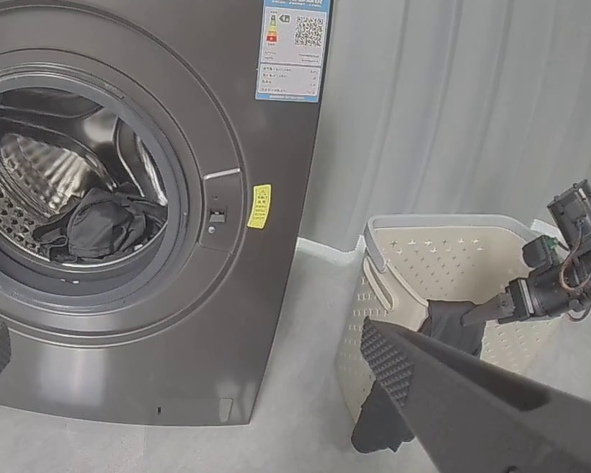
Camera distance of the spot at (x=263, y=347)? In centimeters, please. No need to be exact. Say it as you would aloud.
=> Fifty-seven centimetres.
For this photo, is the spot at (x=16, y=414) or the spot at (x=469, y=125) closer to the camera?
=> The spot at (x=16, y=414).
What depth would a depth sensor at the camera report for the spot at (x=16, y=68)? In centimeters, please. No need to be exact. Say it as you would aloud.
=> Twenty-seven centimetres.
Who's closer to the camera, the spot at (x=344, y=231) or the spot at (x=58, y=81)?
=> The spot at (x=58, y=81).
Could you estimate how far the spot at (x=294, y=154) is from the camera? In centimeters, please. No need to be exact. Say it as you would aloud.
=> Forty centimetres.
